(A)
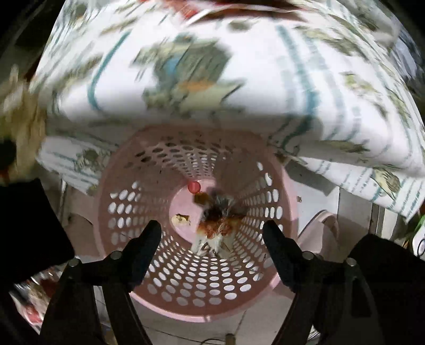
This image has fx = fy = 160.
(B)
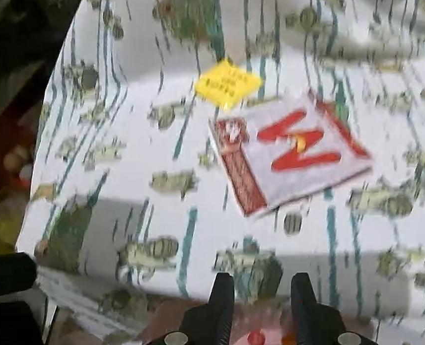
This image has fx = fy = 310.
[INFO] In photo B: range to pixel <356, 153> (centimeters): 22.0
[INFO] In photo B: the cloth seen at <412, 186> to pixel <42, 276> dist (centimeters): 38.0
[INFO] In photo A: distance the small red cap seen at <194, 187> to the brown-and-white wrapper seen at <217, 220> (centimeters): 9.1
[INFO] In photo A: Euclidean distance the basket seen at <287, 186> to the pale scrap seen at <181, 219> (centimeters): 26.4
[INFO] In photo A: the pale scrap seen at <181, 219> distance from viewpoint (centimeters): 36.1
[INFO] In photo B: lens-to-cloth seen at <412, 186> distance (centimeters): 20.5
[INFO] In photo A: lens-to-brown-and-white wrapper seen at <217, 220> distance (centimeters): 33.4
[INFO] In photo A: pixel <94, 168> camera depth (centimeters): 23.6
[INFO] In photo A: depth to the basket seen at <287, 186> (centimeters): 16.3
